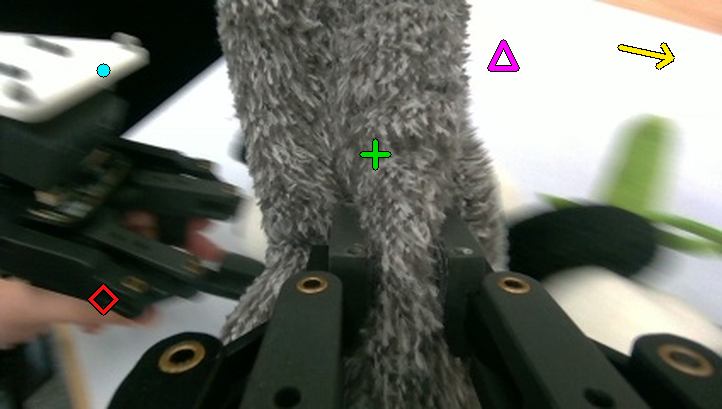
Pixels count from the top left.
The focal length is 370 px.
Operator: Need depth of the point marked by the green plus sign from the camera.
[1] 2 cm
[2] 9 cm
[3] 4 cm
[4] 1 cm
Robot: [2]
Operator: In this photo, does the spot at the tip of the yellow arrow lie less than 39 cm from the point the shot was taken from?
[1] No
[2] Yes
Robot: [2]
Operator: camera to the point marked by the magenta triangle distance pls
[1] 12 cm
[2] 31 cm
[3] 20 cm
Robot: [2]
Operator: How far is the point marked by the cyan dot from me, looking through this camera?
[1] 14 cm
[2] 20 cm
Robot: [1]
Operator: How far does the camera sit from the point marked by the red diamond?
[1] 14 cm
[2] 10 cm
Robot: [1]
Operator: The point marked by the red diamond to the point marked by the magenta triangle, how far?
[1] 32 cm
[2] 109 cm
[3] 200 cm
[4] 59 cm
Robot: [1]
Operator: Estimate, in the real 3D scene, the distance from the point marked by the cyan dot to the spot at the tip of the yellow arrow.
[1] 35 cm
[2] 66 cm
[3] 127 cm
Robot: [1]
